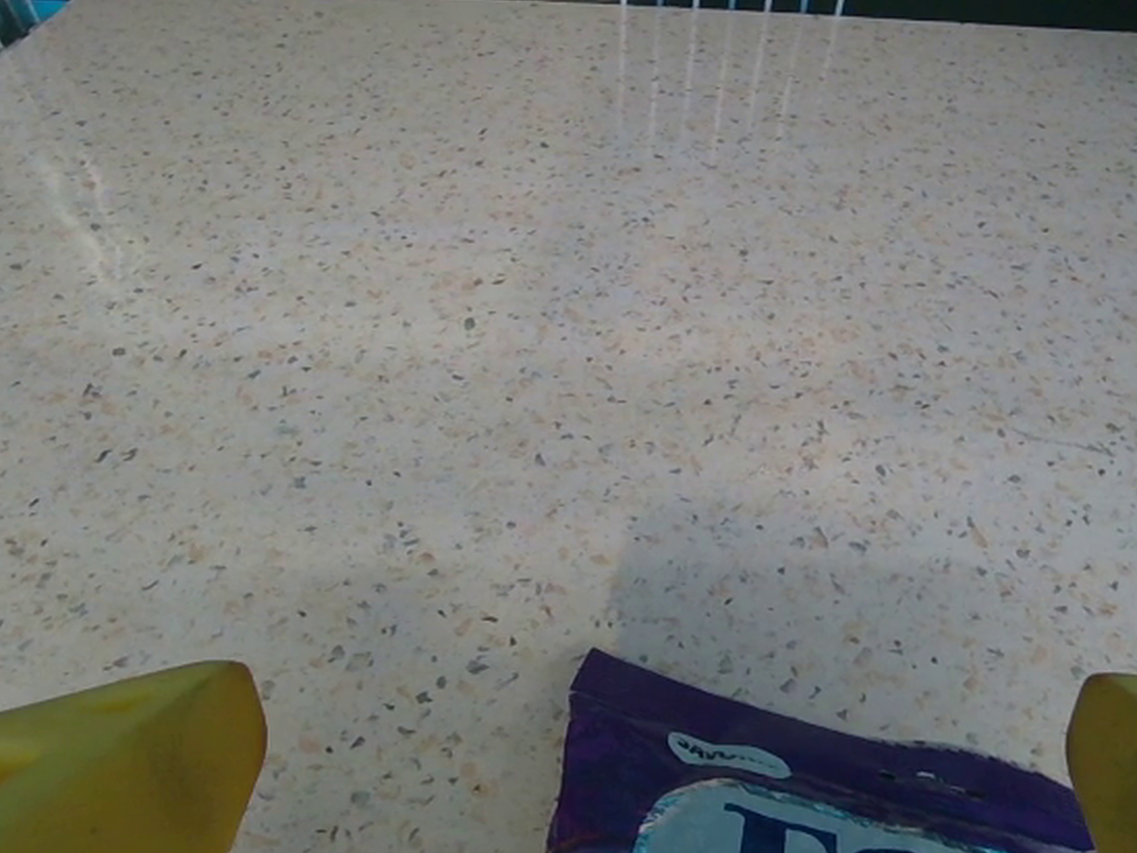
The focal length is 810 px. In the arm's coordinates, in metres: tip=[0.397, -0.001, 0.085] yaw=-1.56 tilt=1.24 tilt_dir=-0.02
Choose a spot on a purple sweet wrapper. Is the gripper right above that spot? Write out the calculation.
Purple sweet wrapper: at (816, 835)
Spot straight below the gripper: (642, 836)
Gap right in the image ≈ 0.028 m
Gap up in the image ≈ 0.001 m
Image right, in the arm's axes = (cos(yaw), sin(yaw)) = (cos(-1.56), sin(-1.56)) = (0.011, -1.000)
Image up, in the arm's axes = (-sin(yaw), cos(yaw)) = (1.000, 0.011)
Move = gap right × image right + gap up × image up = 0.028 × (0.011, -1.000) + 0.001 × (1.000, 0.011) = (0.001, -0.028) m
Goal = tip + move = (0.397, -0.001) + (0.001, -0.028) = (0.398, -0.029) m
Length of the move = √(0.001² + (-0.028)²) = 0.028 m
Lined up (within 0.02 m)? 0.028 ≥ 0.02, so no
